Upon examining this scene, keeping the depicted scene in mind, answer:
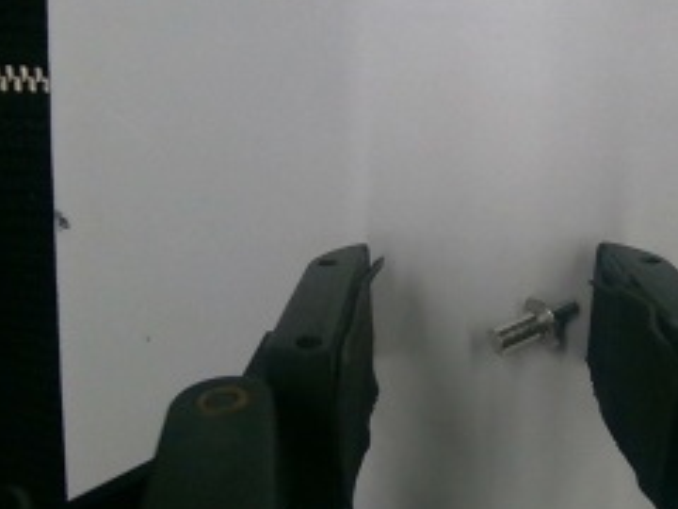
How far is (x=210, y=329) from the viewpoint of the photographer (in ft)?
0.399

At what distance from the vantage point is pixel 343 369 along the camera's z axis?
74 millimetres

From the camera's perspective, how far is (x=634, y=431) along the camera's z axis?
2.87 inches

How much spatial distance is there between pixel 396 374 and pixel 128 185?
0.203ft

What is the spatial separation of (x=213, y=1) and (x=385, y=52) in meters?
0.033

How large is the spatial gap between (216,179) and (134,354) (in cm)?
3.8

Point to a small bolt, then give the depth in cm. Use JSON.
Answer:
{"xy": [529, 326], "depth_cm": 10.5}

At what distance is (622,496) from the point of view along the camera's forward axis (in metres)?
0.106

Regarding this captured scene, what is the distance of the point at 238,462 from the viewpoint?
0.199ft

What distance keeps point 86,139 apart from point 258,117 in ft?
0.112

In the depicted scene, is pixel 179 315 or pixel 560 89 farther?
pixel 179 315

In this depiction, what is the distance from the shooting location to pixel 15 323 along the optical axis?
134 mm

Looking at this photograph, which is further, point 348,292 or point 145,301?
point 145,301

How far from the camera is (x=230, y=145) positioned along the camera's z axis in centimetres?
11.6

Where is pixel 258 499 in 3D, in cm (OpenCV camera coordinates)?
(-0.7, 2.2, 5.6)

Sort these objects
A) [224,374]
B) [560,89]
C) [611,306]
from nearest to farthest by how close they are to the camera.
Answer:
[611,306] < [560,89] < [224,374]

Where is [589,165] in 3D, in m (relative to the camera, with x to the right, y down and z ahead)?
(0.043, -0.015, 0.101)

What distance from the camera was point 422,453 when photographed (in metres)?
0.114
